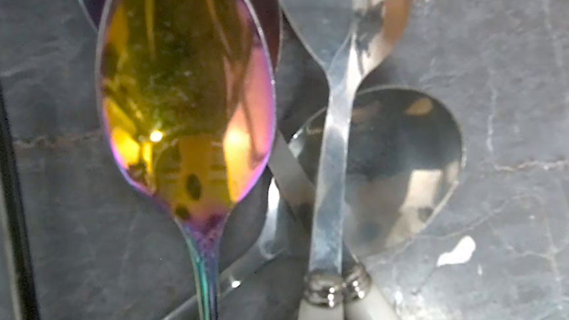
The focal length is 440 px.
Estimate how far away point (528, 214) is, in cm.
12.2
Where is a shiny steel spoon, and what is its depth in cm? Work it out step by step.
Position in the image: (184, 55)
Opposite edges: (115, 157), (270, 148)
Size in the image = sqrt((270 - 115)^2 + (157 - 148)^2) = 155 px
True size ≈ 3.0 cm
Distance from the camera = focal length * true size / size in the image = 440 * 3.0 / 155 = 8.5 cm
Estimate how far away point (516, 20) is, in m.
0.118
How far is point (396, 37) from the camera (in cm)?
9.9
